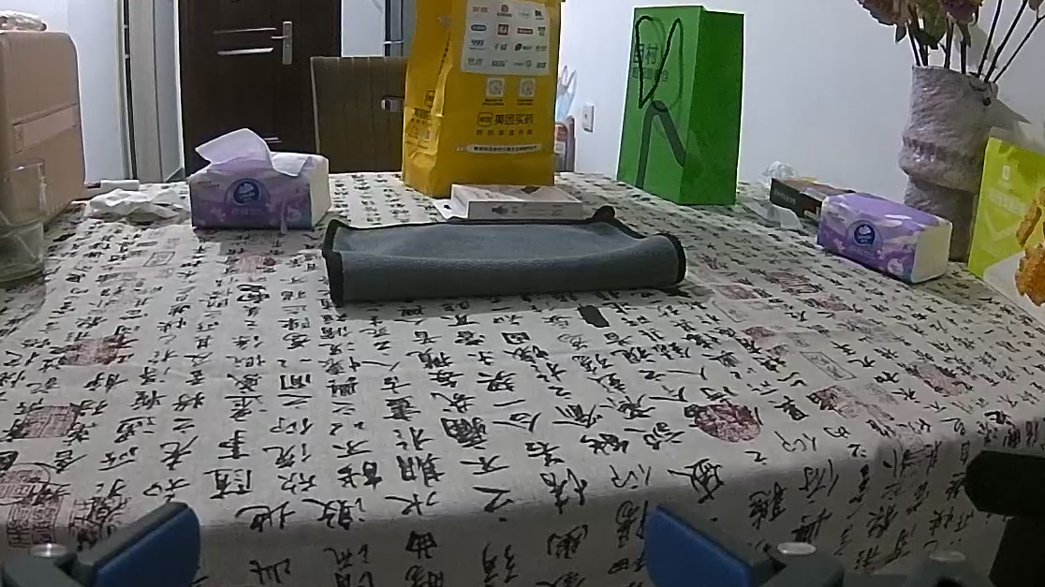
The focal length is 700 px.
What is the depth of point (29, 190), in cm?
54.2
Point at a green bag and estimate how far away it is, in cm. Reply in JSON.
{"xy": [686, 107], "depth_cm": 82.6}
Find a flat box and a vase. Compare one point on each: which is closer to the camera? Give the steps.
Flat box: pixel (516, 200), depth ≈ 73.7 cm
Vase: pixel (947, 134), depth ≈ 64.3 cm
Compare the depths: 64.3 < 73.7
Closer: vase
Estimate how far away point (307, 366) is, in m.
0.415
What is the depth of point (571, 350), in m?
0.439
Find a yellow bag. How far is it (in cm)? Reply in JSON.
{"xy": [483, 79], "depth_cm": 78.2}
